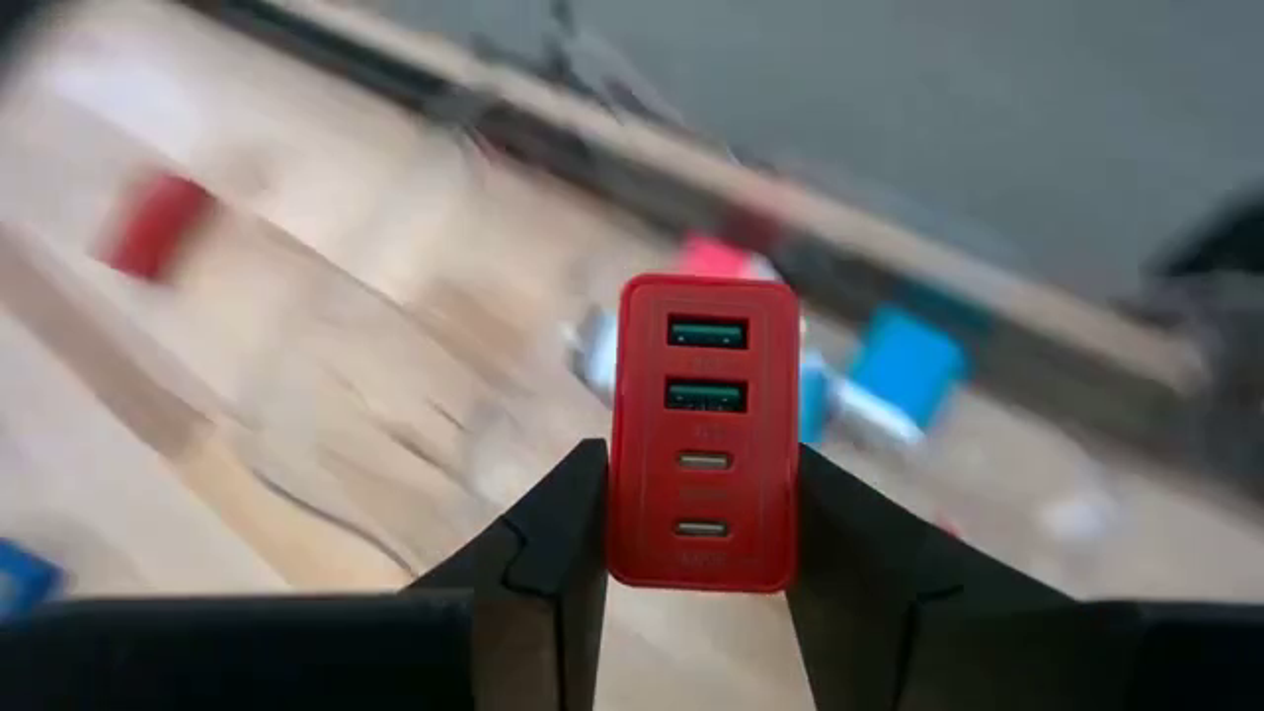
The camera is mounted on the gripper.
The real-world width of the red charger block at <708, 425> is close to 26 mm.
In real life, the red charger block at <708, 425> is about 45 mm long.
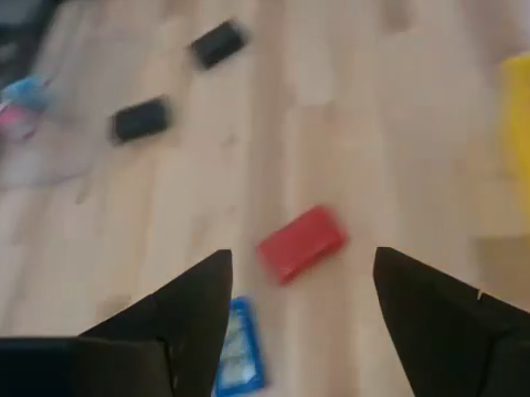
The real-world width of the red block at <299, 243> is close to 37 mm.
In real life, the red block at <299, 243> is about 66 mm long.
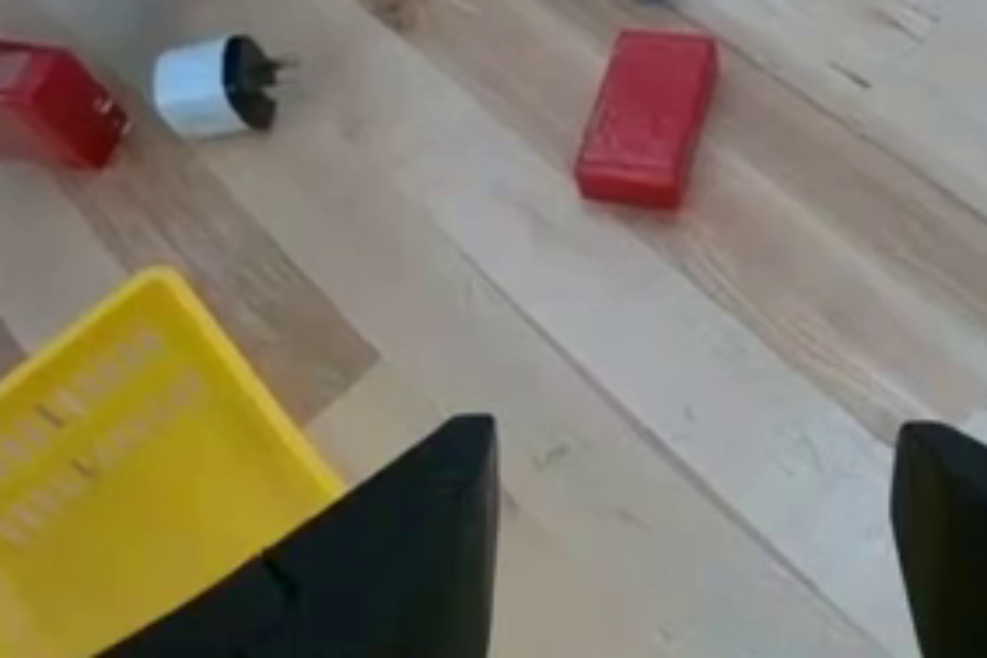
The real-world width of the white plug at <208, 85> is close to 43 mm.
